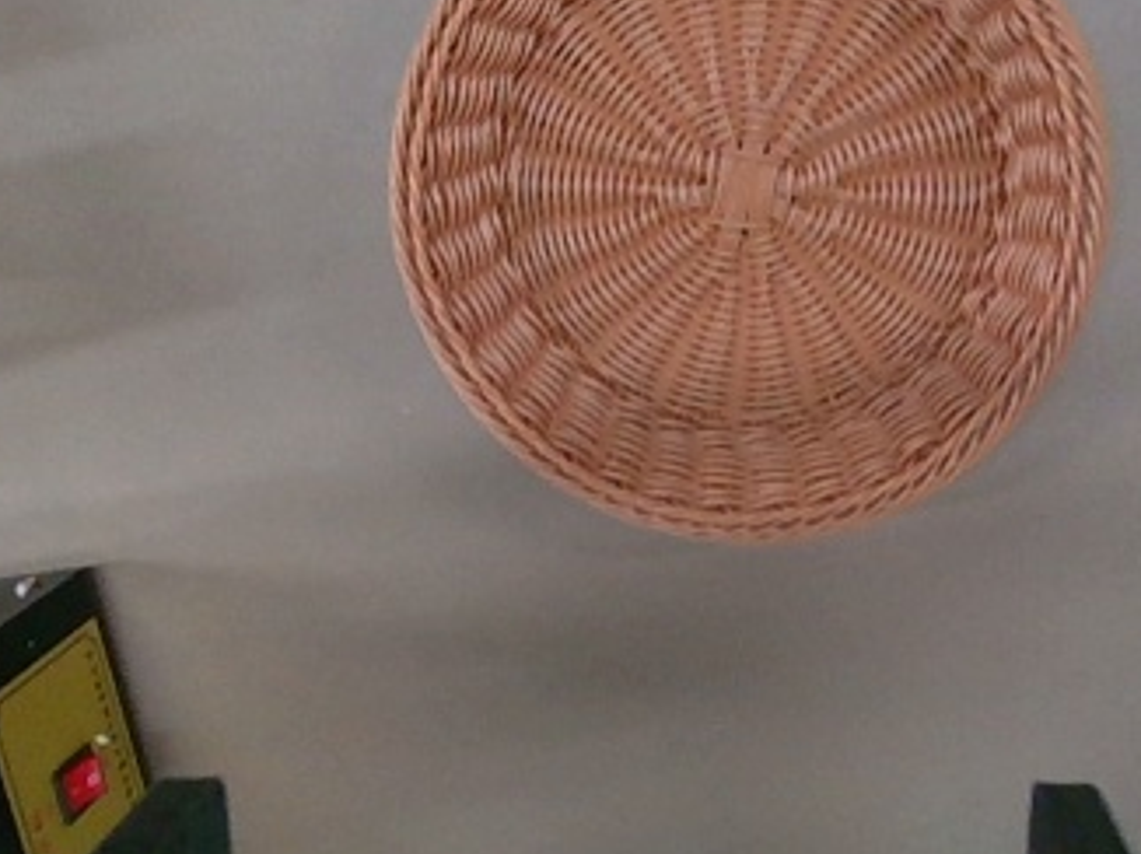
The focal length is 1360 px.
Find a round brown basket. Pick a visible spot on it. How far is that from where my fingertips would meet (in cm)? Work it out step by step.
Where the fingertips would meet: pixel (640, 803), depth ≈ 16.3 cm
Round brown basket: pixel (750, 183), depth ≈ 59.5 cm
Forward = object depth − fingertip depth = 59.5 − 16.3 = 43.2 cm
Right of the fingertips ≈ 1.6 cm
Down from the fingertips ≈ -13.3 cm
Distance = √(forward² + right² + down²) = √(43.2² + 1.6² + (-13.3)²) = 45.2 cm
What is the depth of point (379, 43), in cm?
60.3
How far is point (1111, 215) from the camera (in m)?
0.607
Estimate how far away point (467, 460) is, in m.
0.643
